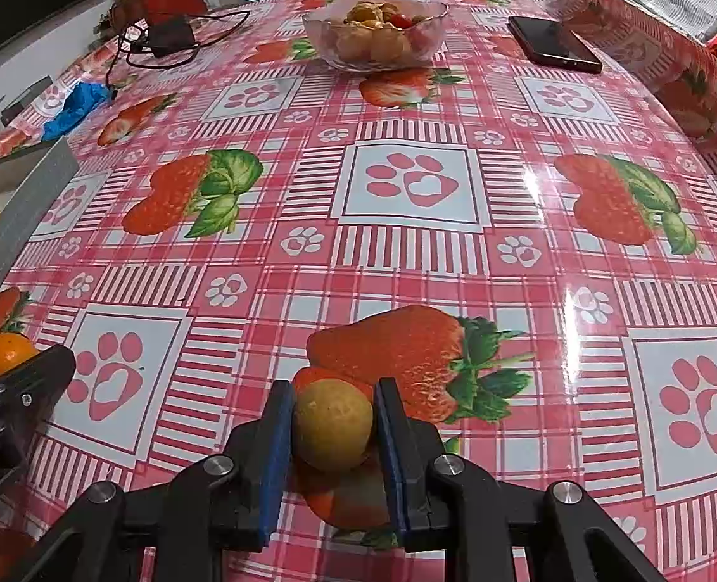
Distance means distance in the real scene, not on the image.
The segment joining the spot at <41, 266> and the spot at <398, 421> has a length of 237 mm.
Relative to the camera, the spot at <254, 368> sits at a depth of 139 mm.
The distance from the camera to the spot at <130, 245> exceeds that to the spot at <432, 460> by 108 mm.
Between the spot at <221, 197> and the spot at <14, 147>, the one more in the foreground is the spot at <221, 197>.
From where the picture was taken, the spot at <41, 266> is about 189 mm away.
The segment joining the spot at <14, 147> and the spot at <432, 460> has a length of 569 mm.
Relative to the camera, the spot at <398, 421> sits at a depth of 95 mm.
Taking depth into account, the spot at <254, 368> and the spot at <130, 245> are 114 mm apart.
